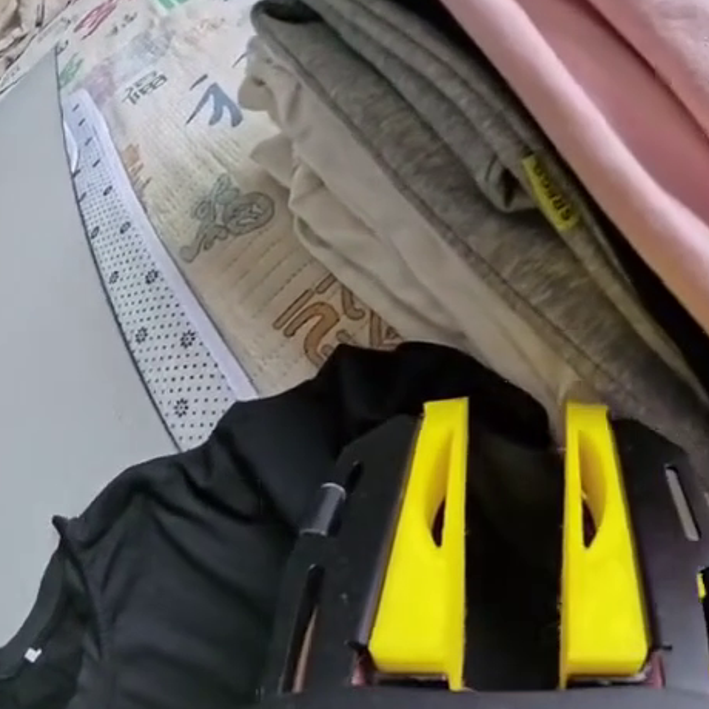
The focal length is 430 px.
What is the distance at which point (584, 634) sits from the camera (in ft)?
0.168

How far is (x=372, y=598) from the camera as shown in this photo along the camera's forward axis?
0.069 m

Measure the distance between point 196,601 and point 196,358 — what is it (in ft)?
0.464

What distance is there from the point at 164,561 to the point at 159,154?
0.326 metres

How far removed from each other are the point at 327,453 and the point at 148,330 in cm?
17.2

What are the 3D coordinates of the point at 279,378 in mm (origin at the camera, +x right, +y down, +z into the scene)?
(-44, 13, 259)

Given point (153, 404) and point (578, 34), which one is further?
point (153, 404)

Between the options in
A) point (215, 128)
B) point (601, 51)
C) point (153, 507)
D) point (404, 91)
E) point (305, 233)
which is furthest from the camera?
point (215, 128)

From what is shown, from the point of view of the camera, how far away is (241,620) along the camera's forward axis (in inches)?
7.88

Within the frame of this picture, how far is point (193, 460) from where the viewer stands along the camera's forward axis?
233mm

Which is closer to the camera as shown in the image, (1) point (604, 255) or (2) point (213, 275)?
(1) point (604, 255)

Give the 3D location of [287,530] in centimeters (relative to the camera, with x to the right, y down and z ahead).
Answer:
(-3.7, 8.4, 20.7)

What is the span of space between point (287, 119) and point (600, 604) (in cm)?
25.2

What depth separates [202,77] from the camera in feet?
1.314

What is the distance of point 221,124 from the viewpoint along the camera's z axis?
35.6 centimetres

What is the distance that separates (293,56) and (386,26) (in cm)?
6.2

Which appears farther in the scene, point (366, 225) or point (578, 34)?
point (366, 225)

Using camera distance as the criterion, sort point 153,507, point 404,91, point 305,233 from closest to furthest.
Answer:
point 404,91
point 153,507
point 305,233

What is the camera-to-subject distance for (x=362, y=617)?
6.5cm

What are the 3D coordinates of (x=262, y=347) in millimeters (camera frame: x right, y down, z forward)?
(-56, -5, 269)

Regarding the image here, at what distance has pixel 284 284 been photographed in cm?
28.1

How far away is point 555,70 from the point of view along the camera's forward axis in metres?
0.117

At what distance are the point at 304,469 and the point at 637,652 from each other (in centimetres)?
17.6
